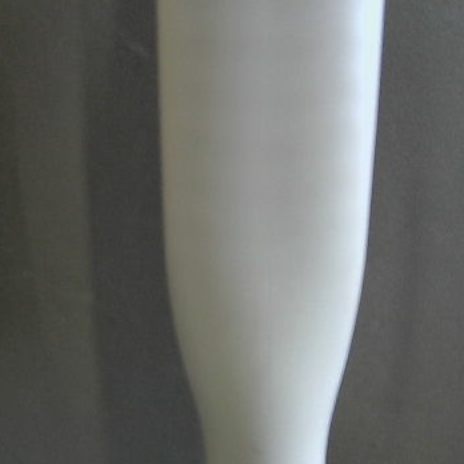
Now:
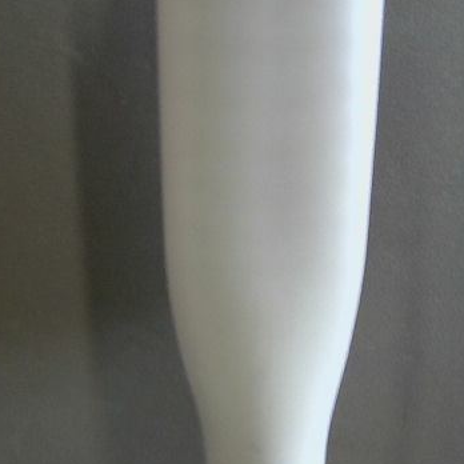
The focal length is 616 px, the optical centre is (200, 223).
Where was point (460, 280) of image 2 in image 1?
out of view
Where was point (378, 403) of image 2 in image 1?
[423, 367]
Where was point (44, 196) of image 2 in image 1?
[113, 181]
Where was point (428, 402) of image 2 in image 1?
out of view
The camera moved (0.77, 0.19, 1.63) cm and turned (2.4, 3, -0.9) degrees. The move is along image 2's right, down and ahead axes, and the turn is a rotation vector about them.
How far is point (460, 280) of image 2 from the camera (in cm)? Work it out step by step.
In image 1: out of view, so can't triangulate
Depth ≈ 18.9 cm
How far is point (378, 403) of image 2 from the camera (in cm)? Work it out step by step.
In image 1: (423, 367)
Lens distortion: small
Corrected for the turn = (423, 367) rotated by (-2.4, -3, 0.9) degrees = (387, 395)
Shift in x = 387 - 378 = 9 px, too small to triangulate
Depth ≈ 19.3 cm
